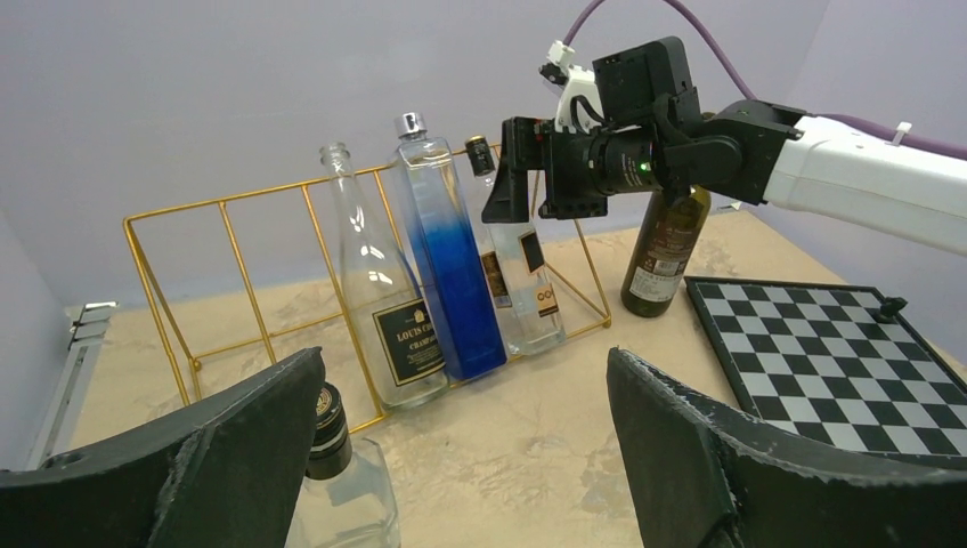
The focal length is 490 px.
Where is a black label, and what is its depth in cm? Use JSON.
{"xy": [407, 336], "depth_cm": 51.1}
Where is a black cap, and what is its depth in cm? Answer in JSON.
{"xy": [478, 148], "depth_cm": 61.3}
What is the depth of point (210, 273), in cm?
71.1
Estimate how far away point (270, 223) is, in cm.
69.9
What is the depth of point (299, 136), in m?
0.644
